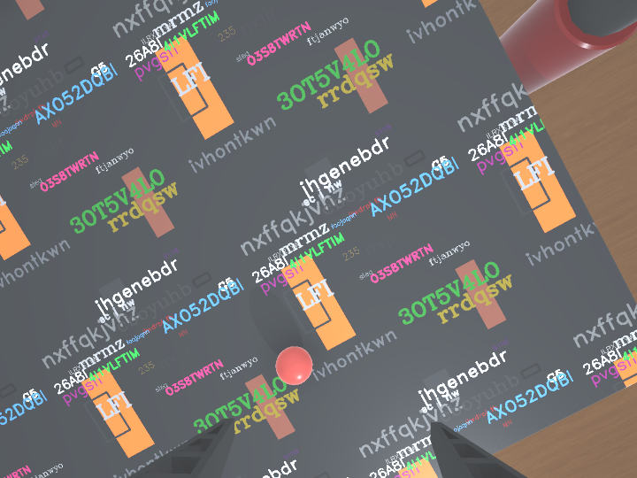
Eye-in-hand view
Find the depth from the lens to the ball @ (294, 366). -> 420 millimeters
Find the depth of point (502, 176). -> 433 millimeters
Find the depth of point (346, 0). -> 422 millimeters
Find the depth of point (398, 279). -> 447 millimeters
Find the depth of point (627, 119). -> 1190 millimeters
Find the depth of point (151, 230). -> 451 millimeters
